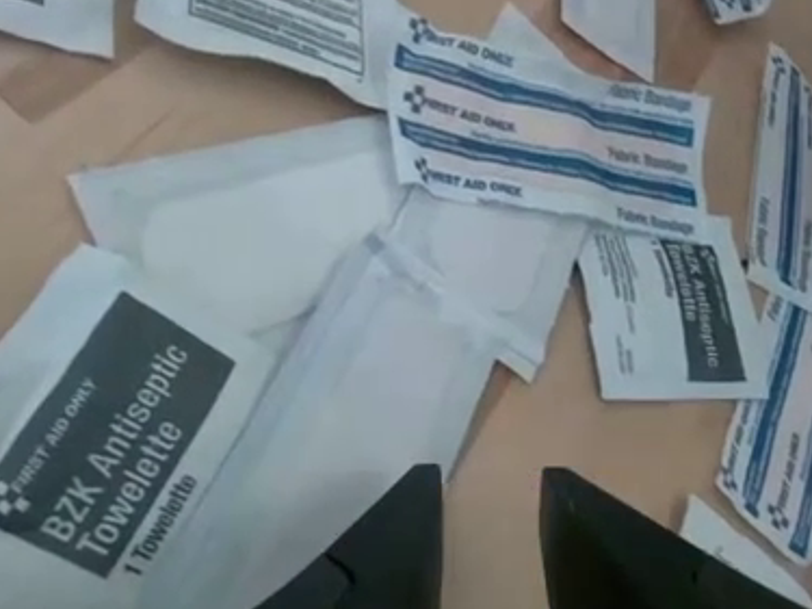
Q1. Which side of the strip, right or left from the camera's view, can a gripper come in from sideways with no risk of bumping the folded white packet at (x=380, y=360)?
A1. right

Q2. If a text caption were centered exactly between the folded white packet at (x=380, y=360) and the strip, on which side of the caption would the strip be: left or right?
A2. right

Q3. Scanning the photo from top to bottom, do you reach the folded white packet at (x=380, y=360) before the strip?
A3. no

